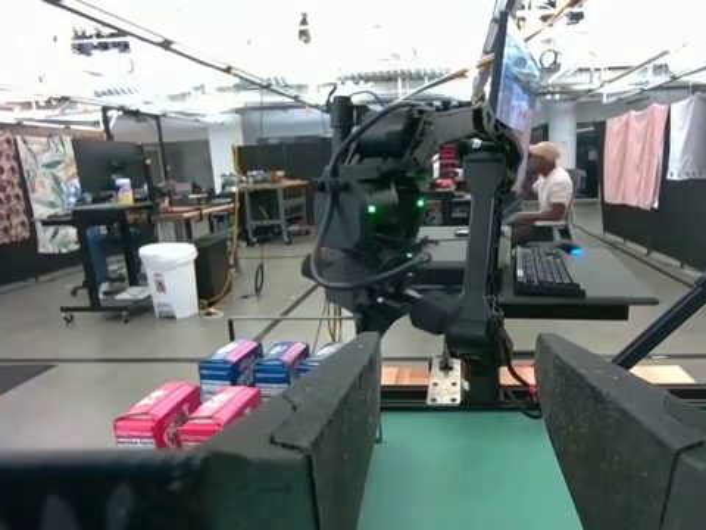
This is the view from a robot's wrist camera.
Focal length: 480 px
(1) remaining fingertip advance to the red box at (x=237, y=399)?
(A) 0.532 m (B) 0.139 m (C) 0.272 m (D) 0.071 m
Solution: (C)
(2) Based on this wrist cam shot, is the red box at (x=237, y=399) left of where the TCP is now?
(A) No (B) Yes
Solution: (B)
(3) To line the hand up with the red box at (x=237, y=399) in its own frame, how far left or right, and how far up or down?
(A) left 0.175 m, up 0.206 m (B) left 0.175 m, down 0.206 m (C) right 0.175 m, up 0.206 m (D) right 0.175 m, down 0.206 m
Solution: (B)
